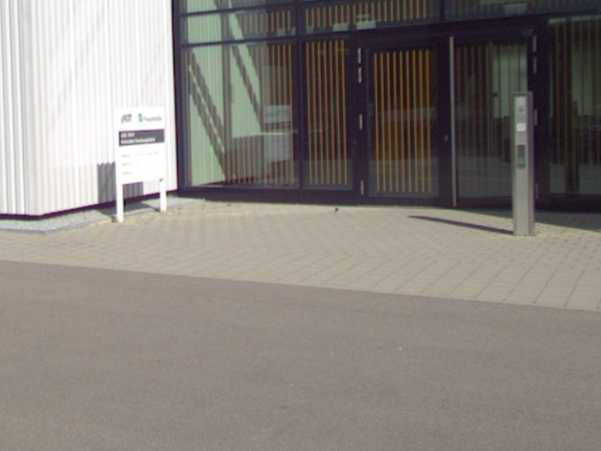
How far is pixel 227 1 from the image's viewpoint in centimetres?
1626

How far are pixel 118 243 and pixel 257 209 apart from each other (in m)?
3.71

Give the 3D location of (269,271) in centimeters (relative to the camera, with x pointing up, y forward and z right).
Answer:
(-40, 822, -30)

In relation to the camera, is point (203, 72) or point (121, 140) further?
point (203, 72)

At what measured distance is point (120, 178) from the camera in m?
11.4

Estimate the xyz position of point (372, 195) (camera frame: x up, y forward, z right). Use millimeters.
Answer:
(449, 13579, 995)

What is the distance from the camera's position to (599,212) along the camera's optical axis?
1239cm

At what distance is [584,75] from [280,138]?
4.11 metres

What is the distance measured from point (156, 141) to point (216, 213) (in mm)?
1331

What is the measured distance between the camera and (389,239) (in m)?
9.89

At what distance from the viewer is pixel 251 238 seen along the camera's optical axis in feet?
33.3

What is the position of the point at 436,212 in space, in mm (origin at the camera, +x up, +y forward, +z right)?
(187, 12537, 1724)

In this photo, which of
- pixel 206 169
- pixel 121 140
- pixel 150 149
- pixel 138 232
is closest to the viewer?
pixel 138 232

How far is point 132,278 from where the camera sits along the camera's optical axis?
7.77 meters

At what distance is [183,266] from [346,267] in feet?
4.84

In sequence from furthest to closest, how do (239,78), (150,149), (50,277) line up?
(239,78), (150,149), (50,277)

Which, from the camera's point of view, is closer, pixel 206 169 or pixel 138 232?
pixel 138 232

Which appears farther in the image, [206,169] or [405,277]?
[206,169]

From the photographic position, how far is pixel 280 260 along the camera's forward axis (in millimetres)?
8765

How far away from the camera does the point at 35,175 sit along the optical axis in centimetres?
1097

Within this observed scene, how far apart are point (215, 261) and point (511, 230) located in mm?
3738

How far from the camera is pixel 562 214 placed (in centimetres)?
1226

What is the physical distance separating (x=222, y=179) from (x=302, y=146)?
2.92 m
